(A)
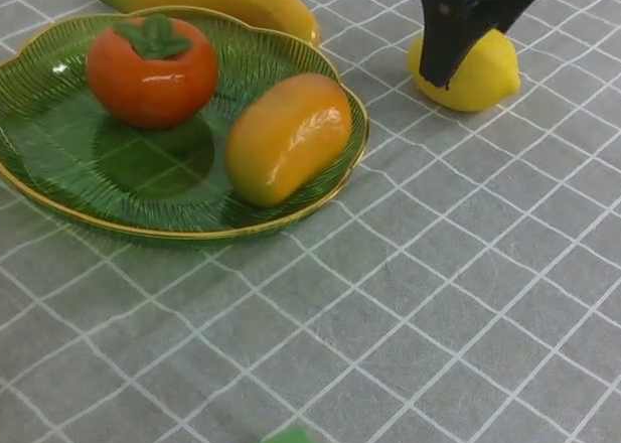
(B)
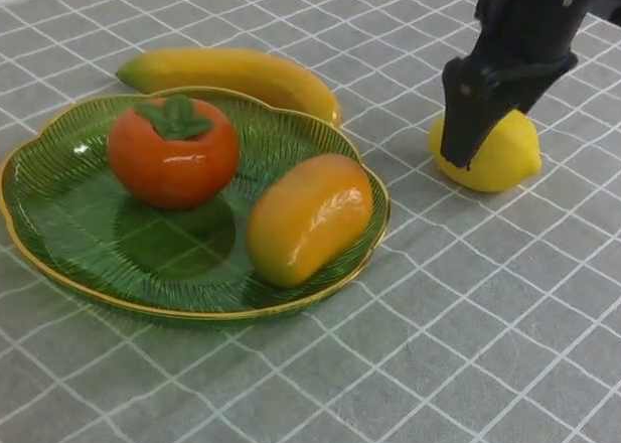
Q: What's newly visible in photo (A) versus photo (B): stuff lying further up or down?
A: down
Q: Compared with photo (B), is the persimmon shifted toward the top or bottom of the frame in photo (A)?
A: top
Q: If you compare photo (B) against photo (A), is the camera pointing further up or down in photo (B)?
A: up
